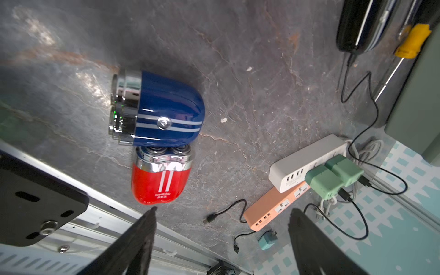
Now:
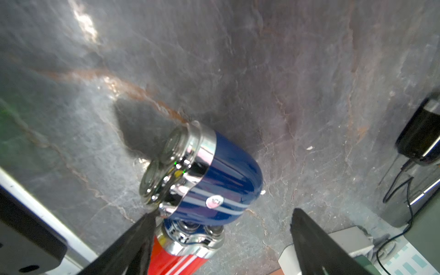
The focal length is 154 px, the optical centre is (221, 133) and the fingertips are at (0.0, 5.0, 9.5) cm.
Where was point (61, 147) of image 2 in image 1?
[42, 118]
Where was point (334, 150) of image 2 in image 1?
[275, 65]
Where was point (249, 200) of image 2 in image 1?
[198, 118]
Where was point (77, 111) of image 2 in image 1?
[39, 86]
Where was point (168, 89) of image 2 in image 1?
[98, 48]
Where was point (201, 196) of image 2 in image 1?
[149, 120]
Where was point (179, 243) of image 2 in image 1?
[154, 163]
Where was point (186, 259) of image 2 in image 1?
[167, 174]
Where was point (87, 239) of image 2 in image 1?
[99, 187]
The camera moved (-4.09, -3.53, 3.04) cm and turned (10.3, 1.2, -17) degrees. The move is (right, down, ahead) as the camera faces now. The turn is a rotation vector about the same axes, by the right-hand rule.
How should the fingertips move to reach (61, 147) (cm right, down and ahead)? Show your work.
In image 1: (42, 118)
Lens distortion: small
With the camera's turn undone = (42, 118) rotated by (-10.3, -1.2, 17) degrees = (48, 93)
Disparity in y = 93 - 147 = -54 px
Pixels from centre = 93 - 133 = -40 px
Depth = (focal length * move down - pixels from centre * move ahead) / disparity = (154 * (-3.53) - (-40) * 3.04) / (-54) = (-543.62 - (-121.6)) / (-54) = -422.02 / (-54) = 7.8 cm
Right of the camera = (x - centre x) * depth / focal length = (61 - 221) * 7.8 / 154 = -8.1 cm
Down from the camera = (y - centre y) * depth / focal length = (147 - 133) * 7.8 / 154 = 0.7 cm
Offset = (right, down, depth) - fingertips = (-8.1, 0.7, 7.8) - (0.0, 5.0, 9.5) = (-8.1, -4.3, -1.7) cm
Between the fingers? no
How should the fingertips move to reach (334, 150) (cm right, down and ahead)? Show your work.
In image 1: (275, 65)
Lens distortion: small
With the camera's turn undone = (275, 65) rotated by (-10.3, -1.2, 17) degrees = (281, 113)
Disparity in x = 281 - 334 = -53 px
Pixels from centre = 281 - 221 = 60 px
Depth = (focal length * move right - pixels from centre * move ahead) / disparity = (154 * (-4.09) - 60 * 3.04) / (-53) = (-629.86 - 182.4) / (-53) = -812.26 / (-53) = 15.3 cm
Right of the camera = (x - centre x) * depth / focal length = (334 - 221) * 15.3 / 154 = 11.2 cm
Down from the camera = (y - centre y) * depth / focal length = (150 - 133) * 15.3 / 154 = 1.7 cm
Offset = (right, down, depth) - fingertips = (11.2, 1.7, 15.3) - (0.0, 5.0, 9.5) = (11.2, -3.3, 5.8) cm
Between the fingers? no
